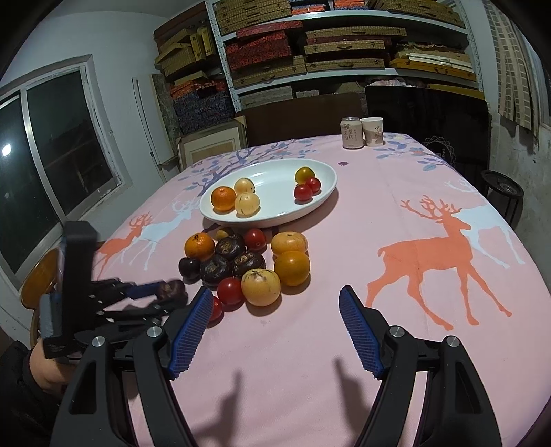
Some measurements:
I need the white plate near 272,177 at the paper cup. Do I move it left or right in the picture? Format: JSON
Answer: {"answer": "right"}
Does the pale fruit near 261,286 measure over 88mm across? Format: JSON
Answer: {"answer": false}
Where is the white plate near 272,177 vertically in the frame compared to the pale fruit near 261,286, up or down? Format: JSON
Answer: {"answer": "up"}
For the paper cup to reach the pale fruit near 261,286, which vertical direction in the image does it need to move? Format: JSON
Answer: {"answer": "down"}
Which horizontal direction in the frame leads the pale fruit near 261,286 to the paper cup? Format: JSON
Answer: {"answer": "right"}
